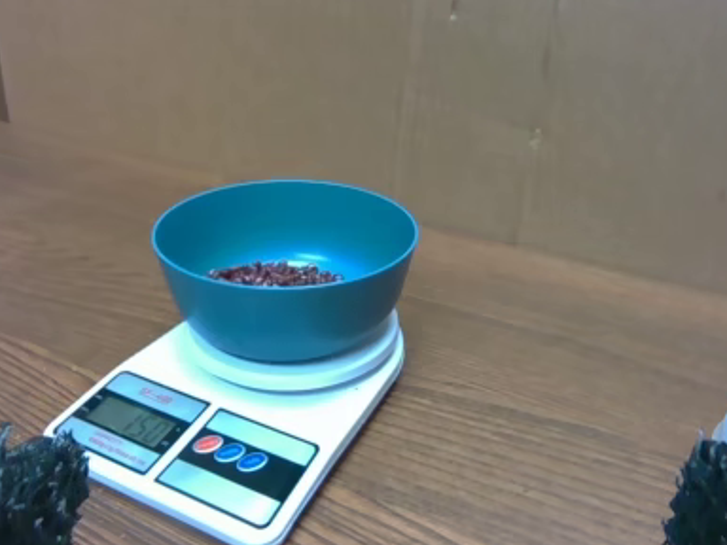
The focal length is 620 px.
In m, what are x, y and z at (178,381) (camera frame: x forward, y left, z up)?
(0.379, 0.111, -0.065)

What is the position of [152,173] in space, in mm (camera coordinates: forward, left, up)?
(791, 269, 128)

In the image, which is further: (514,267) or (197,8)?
(197,8)

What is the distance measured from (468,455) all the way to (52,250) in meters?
0.433

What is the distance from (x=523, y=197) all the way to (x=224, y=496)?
0.429 metres

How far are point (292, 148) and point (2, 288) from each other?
34.3 centimetres

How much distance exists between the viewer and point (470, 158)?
632 millimetres

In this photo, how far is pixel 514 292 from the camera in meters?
0.550

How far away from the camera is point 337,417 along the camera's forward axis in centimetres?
35.7

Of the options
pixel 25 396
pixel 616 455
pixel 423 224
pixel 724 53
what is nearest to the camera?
pixel 616 455

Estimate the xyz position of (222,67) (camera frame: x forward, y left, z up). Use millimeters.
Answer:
(733, 169, 247)

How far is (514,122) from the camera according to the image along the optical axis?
1.959ft

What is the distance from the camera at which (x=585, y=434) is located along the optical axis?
38.5cm

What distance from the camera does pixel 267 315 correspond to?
1.099 ft

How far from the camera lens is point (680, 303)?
546mm

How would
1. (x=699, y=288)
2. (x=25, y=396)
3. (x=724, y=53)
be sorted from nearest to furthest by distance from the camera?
(x=25, y=396) < (x=724, y=53) < (x=699, y=288)

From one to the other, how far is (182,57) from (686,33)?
1.852 feet

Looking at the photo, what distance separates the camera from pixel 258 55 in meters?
0.705

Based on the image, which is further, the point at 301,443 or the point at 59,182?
the point at 59,182

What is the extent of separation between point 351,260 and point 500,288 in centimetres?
16.3

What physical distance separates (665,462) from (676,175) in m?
0.290

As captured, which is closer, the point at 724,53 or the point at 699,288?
the point at 724,53

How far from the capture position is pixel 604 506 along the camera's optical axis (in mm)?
335
